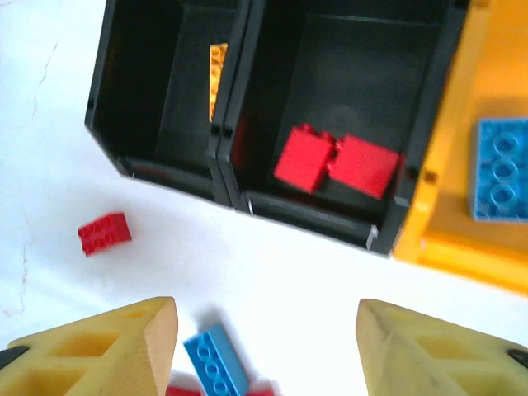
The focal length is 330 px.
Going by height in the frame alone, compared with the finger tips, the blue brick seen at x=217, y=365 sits lower.
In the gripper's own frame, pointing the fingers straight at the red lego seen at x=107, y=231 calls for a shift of 6.2 in left and 4.1 in down.
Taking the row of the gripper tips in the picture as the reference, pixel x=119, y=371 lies below it.
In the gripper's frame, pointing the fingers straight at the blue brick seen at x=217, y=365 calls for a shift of 1.6 in left and 7.2 in down.
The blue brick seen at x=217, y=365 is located 8.6 in from the end effector's fingertips.
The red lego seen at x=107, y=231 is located 10.9 in from the end effector's fingertips.
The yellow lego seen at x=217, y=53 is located 9.5 in from the end effector's fingertips.
